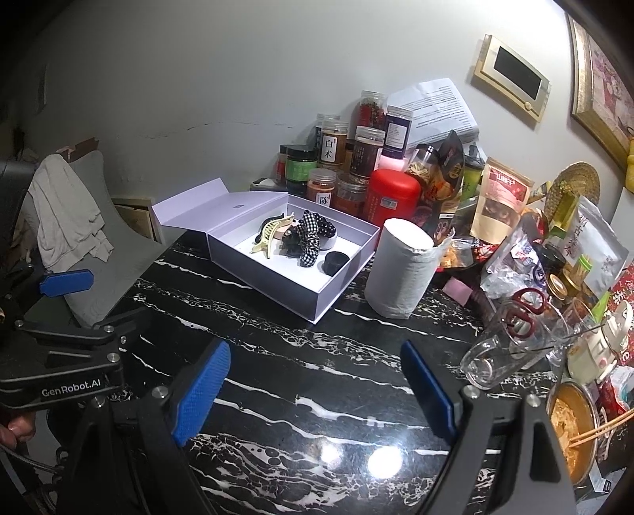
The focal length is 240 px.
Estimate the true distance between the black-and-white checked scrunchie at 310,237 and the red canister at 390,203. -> 15.8 cm
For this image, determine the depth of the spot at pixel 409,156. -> 49.0 cm
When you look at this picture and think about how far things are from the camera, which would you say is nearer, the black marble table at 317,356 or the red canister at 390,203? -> the black marble table
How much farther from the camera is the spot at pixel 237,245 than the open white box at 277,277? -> 12.4 cm
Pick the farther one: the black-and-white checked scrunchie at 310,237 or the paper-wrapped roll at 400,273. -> the black-and-white checked scrunchie
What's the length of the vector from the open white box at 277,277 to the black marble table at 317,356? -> 11.8 cm
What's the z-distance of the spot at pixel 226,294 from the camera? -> 36.1 cm
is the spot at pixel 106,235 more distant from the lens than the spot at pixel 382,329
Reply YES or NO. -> YES
